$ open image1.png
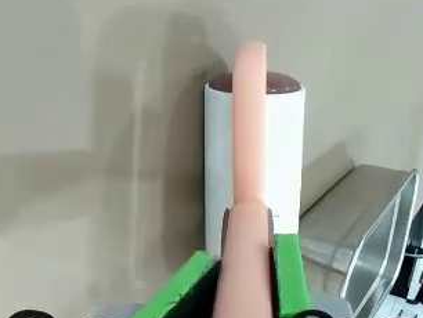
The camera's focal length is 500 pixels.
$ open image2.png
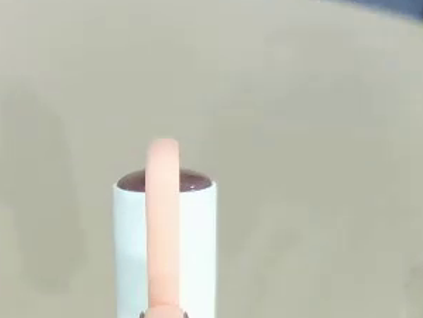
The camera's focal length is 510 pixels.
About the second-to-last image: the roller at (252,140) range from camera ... 16.6 centimeters
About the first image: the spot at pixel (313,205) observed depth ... 37.8 centimeters
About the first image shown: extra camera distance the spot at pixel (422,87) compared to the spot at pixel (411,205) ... 17.6 centimeters
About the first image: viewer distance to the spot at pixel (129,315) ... 12.2 centimeters
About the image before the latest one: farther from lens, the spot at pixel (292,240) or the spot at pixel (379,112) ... the spot at pixel (379,112)
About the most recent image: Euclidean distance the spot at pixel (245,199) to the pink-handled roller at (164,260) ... 30.2 centimeters
